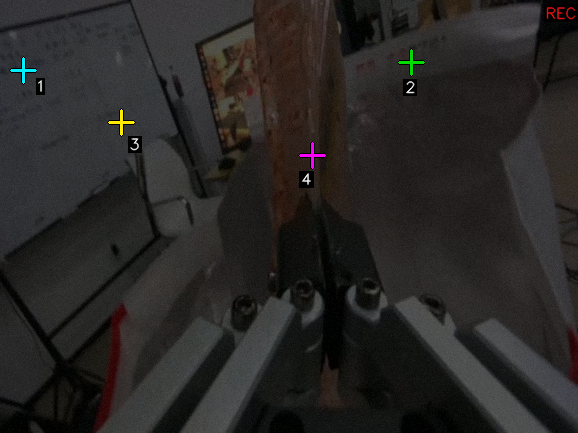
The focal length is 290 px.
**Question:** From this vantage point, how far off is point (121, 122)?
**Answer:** 8.9ft

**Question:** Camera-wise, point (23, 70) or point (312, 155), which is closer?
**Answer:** point (312, 155)

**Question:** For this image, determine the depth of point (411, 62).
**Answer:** 0.9ft

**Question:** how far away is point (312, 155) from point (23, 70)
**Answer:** 9.3ft

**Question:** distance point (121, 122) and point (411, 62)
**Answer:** 9.9ft

